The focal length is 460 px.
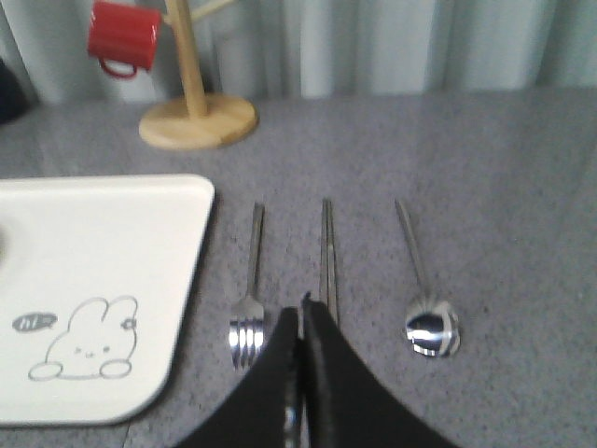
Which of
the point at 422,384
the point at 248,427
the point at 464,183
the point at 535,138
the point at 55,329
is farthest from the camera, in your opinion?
the point at 535,138

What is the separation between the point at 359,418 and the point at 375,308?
28.3 cm

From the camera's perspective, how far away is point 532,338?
0.317 meters

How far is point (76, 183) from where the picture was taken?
18.73 inches

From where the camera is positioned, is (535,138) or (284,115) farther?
(284,115)

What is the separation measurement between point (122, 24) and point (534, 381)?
0.483 m

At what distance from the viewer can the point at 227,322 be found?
1.109 feet

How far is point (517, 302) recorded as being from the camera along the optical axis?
34.2cm

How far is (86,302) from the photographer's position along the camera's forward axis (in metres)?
0.357

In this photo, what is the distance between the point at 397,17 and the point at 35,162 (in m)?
0.477

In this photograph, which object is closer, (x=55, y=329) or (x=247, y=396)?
(x=247, y=396)

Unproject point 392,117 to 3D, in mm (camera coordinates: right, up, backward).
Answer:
(124, 123, -591)

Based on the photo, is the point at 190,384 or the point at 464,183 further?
the point at 464,183

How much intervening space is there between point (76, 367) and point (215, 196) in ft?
0.674

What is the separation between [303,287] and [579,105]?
47.4cm

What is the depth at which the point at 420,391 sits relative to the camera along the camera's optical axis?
0.289 m

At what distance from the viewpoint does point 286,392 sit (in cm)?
7.6

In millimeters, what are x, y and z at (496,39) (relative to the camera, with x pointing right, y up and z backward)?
(267, 230, -615)

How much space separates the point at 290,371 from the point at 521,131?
55.0cm

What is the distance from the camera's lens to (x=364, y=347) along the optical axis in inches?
12.45

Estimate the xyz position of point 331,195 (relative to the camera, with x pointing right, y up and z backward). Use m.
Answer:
(0.036, 0.018, -0.458)

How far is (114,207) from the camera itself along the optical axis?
17.82 inches

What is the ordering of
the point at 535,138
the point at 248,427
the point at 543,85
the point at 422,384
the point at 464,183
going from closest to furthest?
the point at 248,427, the point at 422,384, the point at 464,183, the point at 535,138, the point at 543,85
